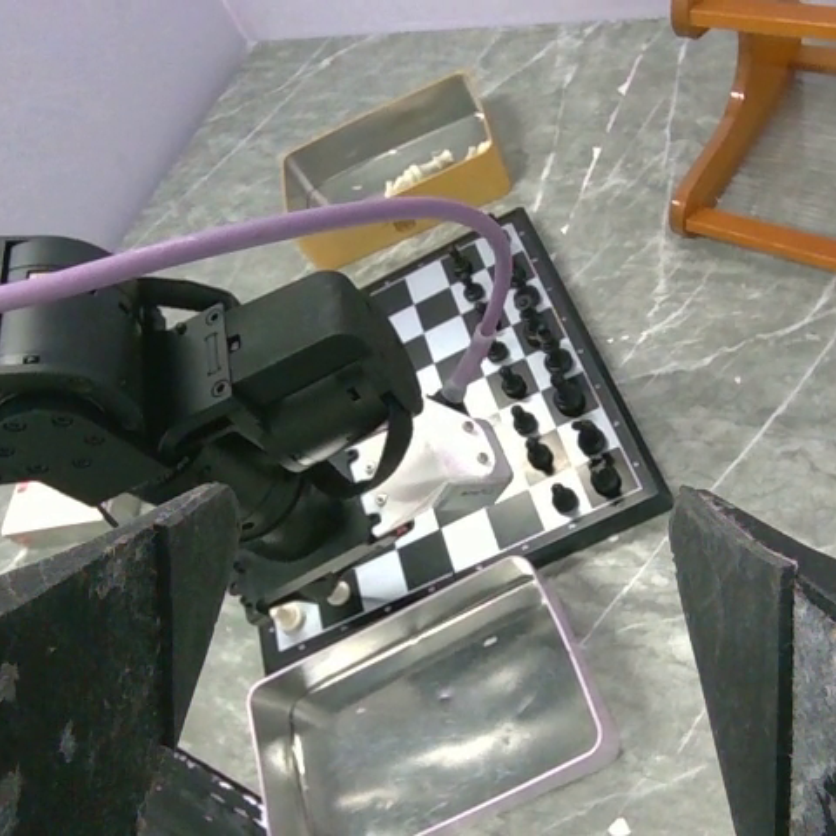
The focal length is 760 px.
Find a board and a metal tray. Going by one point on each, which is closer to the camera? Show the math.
Board: at (427, 300), depth ≈ 59.2 cm
Metal tray: at (432, 721), depth ≈ 44.8 cm
Comparison: 44.8 < 59.2
Closer: metal tray
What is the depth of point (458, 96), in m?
0.685
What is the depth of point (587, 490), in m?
0.471
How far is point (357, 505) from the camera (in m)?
0.381
